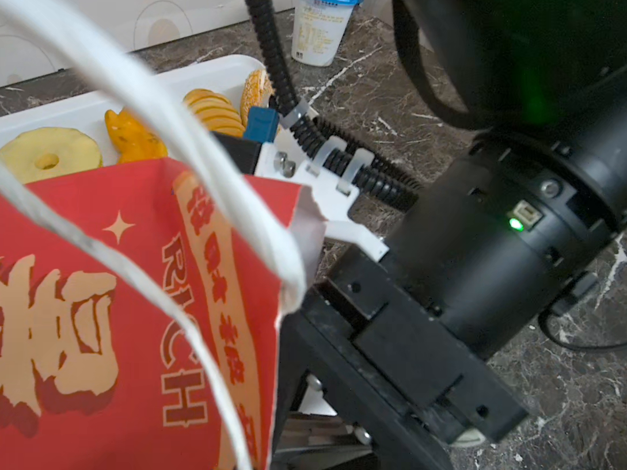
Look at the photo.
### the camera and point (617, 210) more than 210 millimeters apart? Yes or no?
No

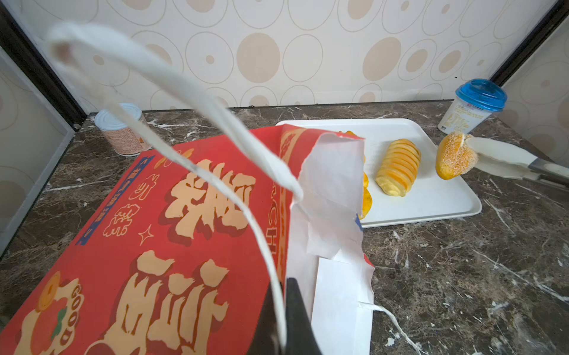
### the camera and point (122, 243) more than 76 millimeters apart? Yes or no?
Yes

